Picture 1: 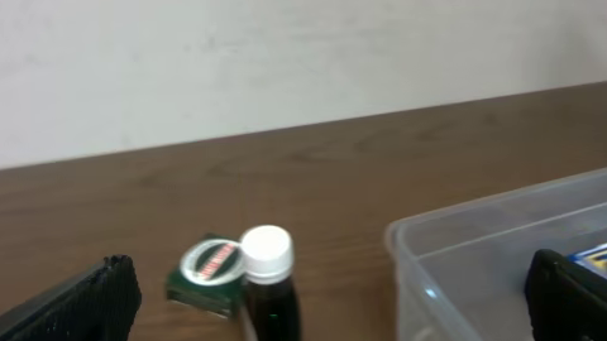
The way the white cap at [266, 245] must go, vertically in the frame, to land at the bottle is down.
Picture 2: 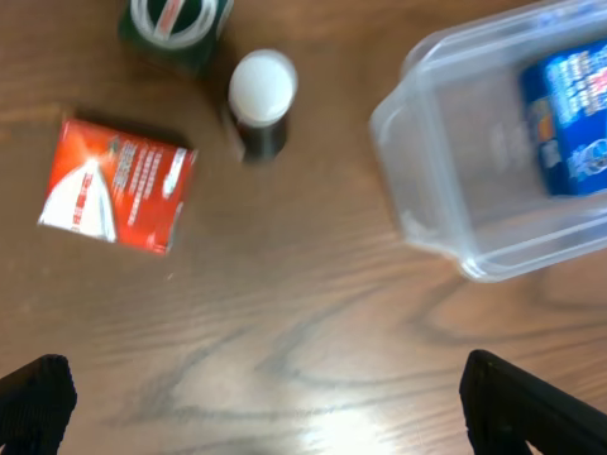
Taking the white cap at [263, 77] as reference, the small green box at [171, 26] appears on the left side in the photo.
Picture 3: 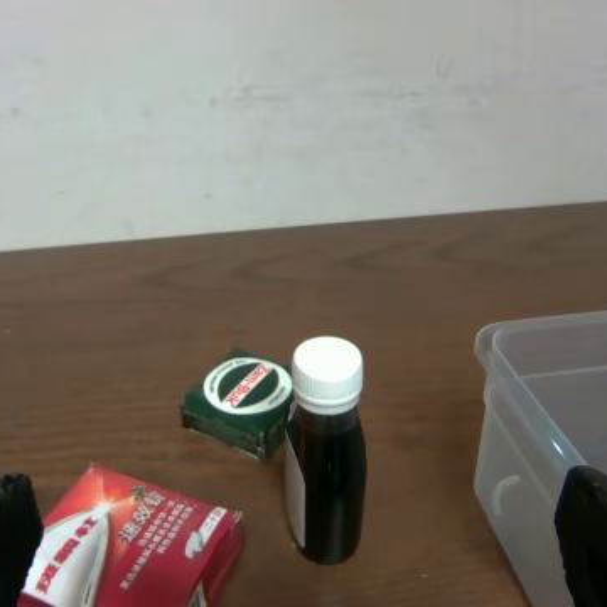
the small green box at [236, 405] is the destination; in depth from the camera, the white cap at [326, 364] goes farther
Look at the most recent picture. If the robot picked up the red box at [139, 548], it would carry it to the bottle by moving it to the right in the frame.
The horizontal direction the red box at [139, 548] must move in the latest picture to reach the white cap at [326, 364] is right.
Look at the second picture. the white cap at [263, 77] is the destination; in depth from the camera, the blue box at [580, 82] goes closer
